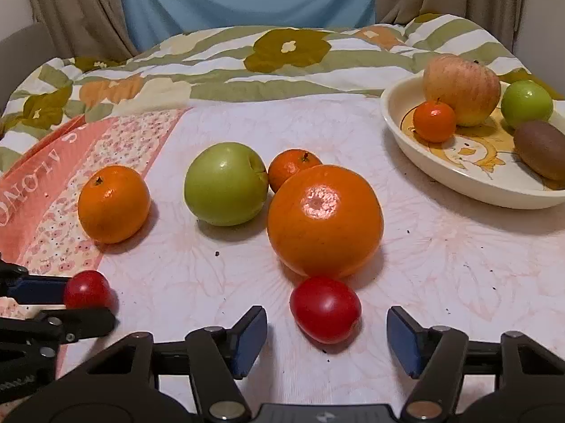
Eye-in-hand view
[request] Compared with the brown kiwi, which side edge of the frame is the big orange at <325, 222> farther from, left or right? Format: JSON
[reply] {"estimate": "right"}
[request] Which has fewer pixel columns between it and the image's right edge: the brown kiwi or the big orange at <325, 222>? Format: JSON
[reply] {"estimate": "the brown kiwi"}
